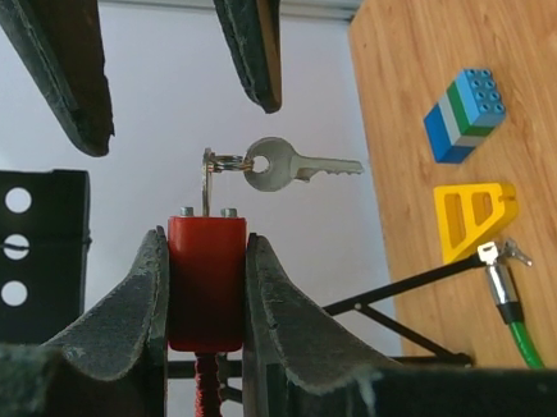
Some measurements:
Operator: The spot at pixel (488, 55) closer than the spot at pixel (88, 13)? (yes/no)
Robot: No.
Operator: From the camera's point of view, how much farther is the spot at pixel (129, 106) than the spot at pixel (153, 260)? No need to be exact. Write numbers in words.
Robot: Seven hundred sixty-five millimetres.
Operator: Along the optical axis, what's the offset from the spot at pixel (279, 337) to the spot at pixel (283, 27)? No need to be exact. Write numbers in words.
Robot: Nine hundred thirty millimetres.
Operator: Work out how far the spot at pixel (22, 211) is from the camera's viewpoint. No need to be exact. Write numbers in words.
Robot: Four hundred seventy-eight millimetres.
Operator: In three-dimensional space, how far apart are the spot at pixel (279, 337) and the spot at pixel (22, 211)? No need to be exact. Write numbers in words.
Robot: Four hundred fifty-six millimetres.
